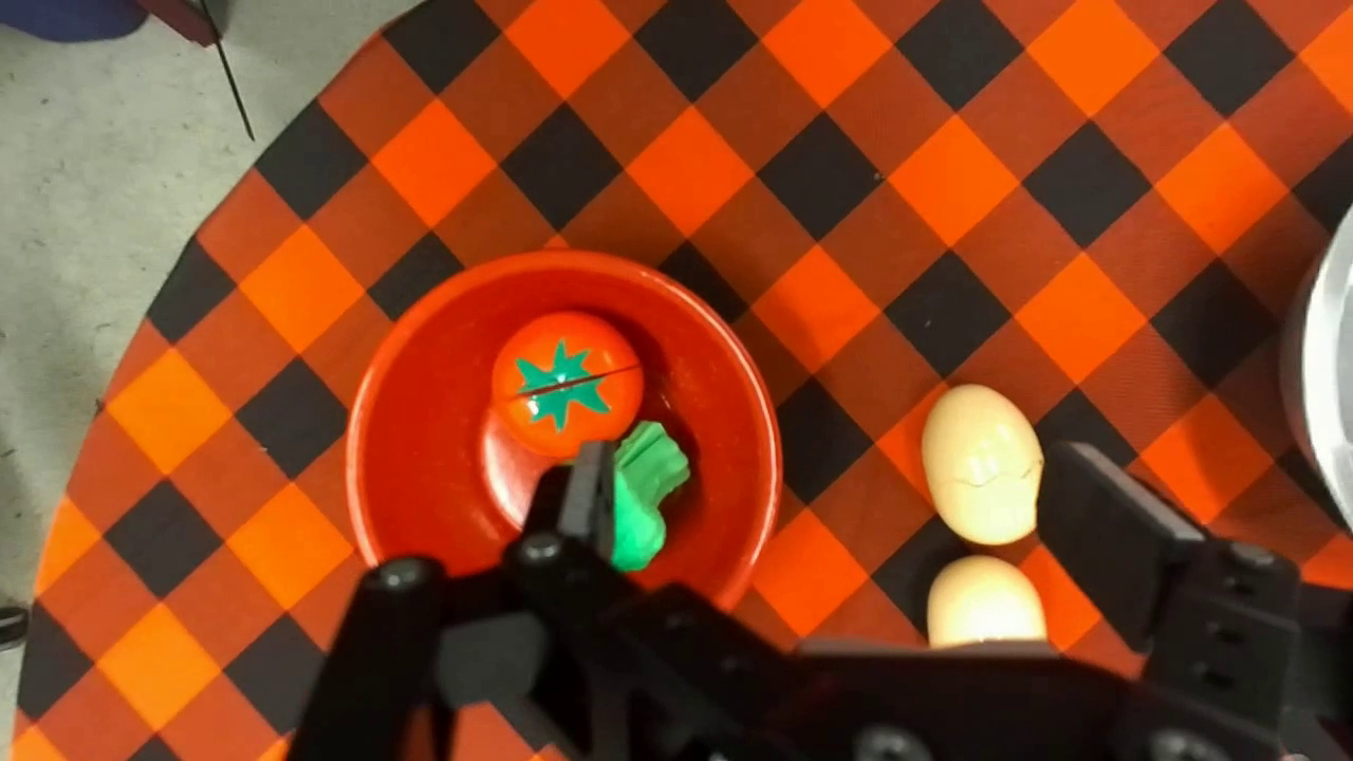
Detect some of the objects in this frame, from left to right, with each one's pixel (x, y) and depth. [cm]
1. red bowl: [431, 470], 31.9 cm
2. toy tomato: [562, 382], 29.2 cm
3. toy egg: [974, 598], 29.9 cm
4. toy egg: [983, 461], 29.2 cm

